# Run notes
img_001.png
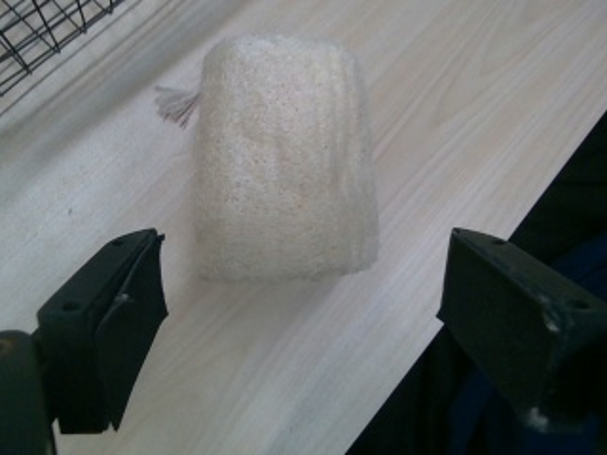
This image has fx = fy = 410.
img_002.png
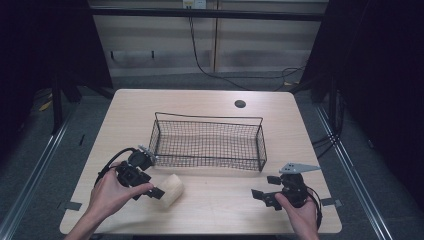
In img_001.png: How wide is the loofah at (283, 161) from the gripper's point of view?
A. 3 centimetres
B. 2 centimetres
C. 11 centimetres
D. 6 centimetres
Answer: D. 6 centimetres
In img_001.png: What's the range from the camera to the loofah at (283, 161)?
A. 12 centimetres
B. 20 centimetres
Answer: A. 12 centimetres
